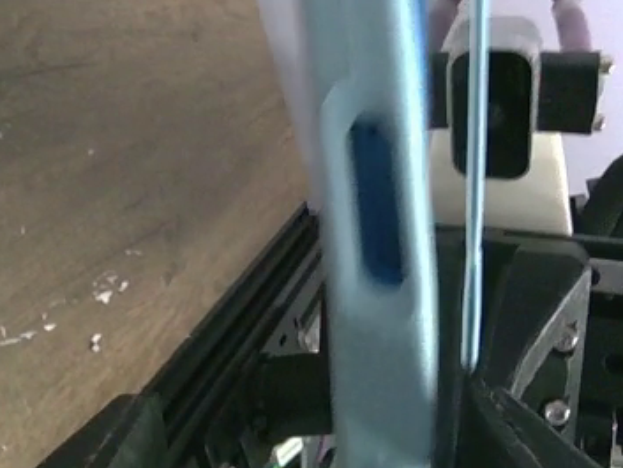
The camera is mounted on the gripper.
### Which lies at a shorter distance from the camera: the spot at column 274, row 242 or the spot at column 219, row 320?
The spot at column 219, row 320

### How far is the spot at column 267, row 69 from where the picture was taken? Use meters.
0.698 meters

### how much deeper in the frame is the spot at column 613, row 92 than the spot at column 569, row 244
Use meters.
0.495 meters

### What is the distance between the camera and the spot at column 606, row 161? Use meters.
0.716 meters

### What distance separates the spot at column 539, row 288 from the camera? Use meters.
0.176 meters

